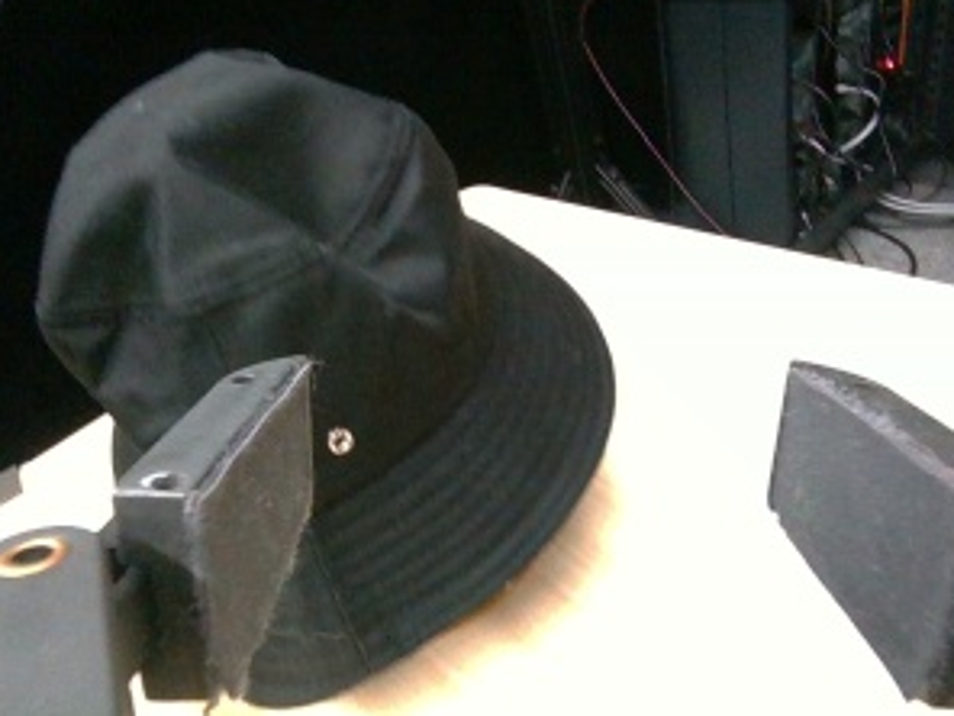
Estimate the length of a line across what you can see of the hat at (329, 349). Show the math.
True size ~ 23.0 cm
Endpoints: (169, 71), (476, 605)
Size in the image = sqrt((476 - 169)**2 + (605 - 71)**2) = 616 px
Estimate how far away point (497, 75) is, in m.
1.474
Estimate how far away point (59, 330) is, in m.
0.233
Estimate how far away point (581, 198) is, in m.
1.603
